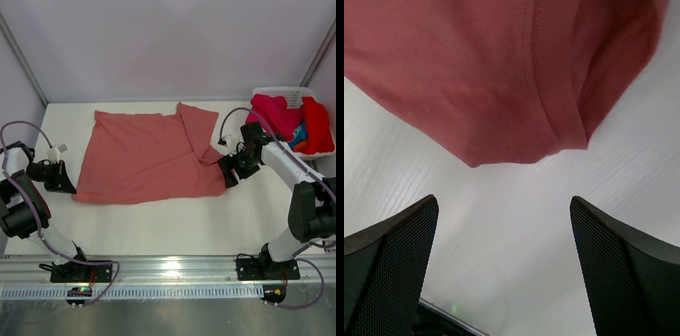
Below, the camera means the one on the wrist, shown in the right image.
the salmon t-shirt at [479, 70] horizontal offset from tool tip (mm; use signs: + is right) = -13
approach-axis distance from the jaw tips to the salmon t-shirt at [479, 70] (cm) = 6
